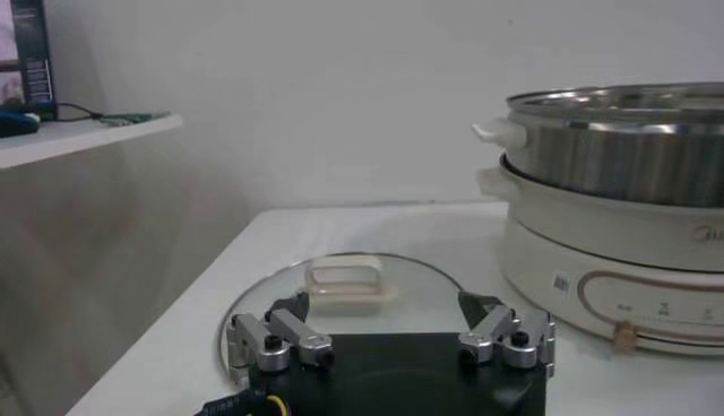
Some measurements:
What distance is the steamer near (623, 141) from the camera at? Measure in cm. About 29.3 centimeters from the camera.
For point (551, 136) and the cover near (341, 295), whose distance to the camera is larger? The cover near (341, 295), by depth.
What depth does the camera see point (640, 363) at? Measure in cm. That's 33.1 centimeters.
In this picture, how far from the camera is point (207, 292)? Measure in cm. 49.8 centimeters or so.
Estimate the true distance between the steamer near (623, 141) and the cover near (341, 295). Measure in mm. Best guess: 299 millimeters.
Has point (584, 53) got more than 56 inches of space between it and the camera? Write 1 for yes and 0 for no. 0
